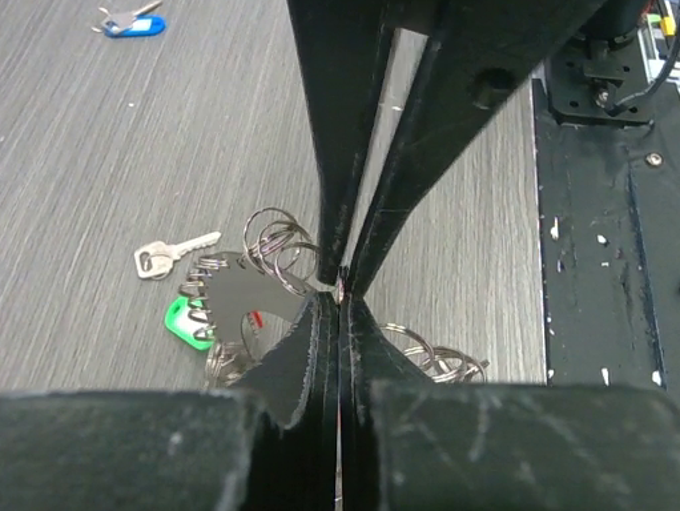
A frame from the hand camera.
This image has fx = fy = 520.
[request] checking depth order, the blue-headed key at (135,23) or the spot at (305,225) nearer the camera?
[reply] The spot at (305,225)
[request] Is the plain silver key at (174,254) or is the spot at (216,387) the farther one from the camera?
[reply] The plain silver key at (174,254)
[request] Estimate how far the blue-headed key at (135,23) lies from the plain silver key at (174,254) in the physical scene. Roughly is fine.
[reply] 220 mm
[request] Range to the spot at (184,234)? Roughly is fine.
[reply] 324 mm
[request] Depth reading at the spot at (602,180)? Roughly is fine.
[reply] 335 mm
[request] Camera distance of the spot at (465,136)? Roughly is fine.
[reply] 104 mm
